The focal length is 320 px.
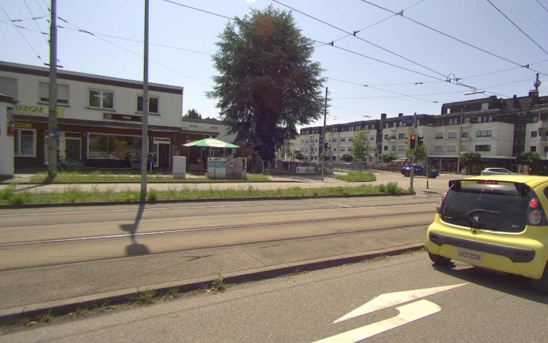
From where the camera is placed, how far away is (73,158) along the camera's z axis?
2321 centimetres

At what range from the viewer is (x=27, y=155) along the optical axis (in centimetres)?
2429

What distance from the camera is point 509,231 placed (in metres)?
3.98

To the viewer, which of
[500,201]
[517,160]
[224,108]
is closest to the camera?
[500,201]

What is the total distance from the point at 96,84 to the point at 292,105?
65.8 ft

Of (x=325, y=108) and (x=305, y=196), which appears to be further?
(x=325, y=108)

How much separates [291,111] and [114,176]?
834 inches

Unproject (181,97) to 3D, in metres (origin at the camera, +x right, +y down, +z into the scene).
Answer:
(-7.80, -6.03, 27.34)

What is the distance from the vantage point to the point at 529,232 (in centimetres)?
388

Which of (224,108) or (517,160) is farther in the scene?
(517,160)

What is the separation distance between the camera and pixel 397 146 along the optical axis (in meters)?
76.1

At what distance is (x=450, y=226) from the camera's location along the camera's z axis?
4.64m

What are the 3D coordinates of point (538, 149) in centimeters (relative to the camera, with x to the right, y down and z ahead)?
(4922, -389, 5801)

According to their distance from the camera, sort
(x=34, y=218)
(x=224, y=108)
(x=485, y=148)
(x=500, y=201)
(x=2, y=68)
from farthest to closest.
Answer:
1. (x=485, y=148)
2. (x=224, y=108)
3. (x=2, y=68)
4. (x=34, y=218)
5. (x=500, y=201)

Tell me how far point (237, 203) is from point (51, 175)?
12.7m

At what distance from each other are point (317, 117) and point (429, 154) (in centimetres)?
4169

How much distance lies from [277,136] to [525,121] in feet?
178

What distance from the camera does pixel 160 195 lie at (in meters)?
10.4

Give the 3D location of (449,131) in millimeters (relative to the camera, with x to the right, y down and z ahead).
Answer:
(38215, -8299, 68452)

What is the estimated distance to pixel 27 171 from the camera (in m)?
19.9

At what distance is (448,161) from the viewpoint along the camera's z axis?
69366 millimetres

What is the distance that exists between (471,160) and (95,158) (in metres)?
62.4

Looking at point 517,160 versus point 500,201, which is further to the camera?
point 517,160
